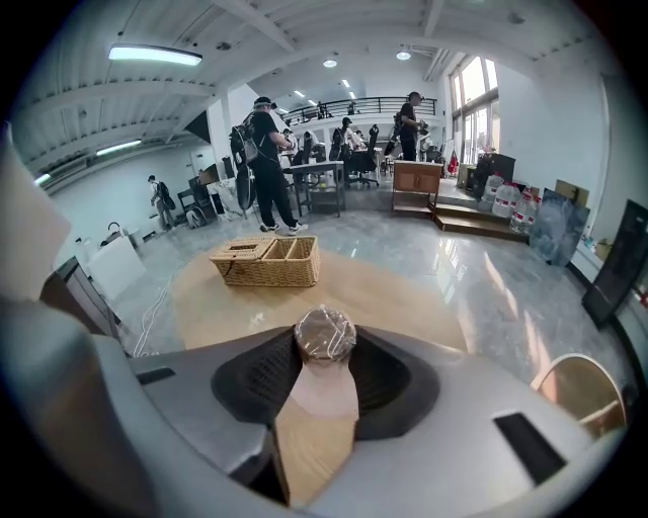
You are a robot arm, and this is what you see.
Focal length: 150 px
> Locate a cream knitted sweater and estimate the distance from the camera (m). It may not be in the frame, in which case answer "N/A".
N/A
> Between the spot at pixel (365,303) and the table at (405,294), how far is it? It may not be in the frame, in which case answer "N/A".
0.11 m
